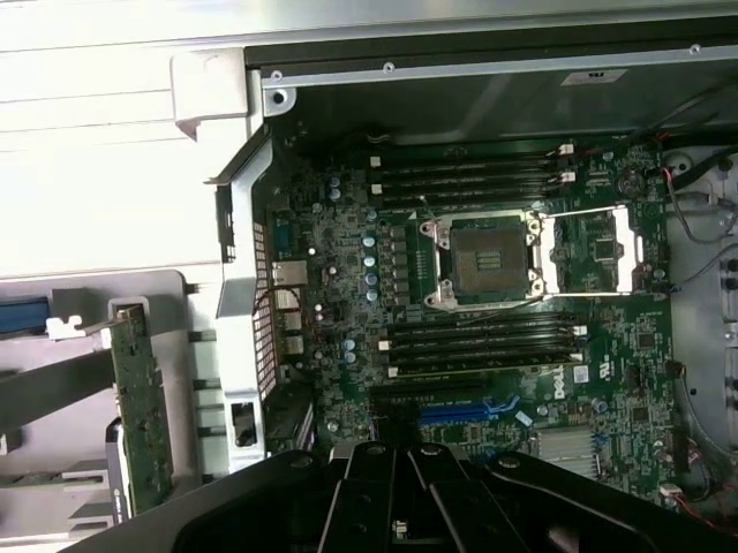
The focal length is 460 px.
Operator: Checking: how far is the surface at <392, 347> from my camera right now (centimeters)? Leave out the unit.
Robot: 34.1
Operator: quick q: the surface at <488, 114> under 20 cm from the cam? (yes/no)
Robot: No
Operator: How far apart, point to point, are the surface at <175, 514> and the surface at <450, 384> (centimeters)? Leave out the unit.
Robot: 29.0
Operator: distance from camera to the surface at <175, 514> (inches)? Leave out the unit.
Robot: 3.2
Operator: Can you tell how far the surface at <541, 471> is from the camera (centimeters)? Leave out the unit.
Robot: 9.7
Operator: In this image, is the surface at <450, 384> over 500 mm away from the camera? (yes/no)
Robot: No
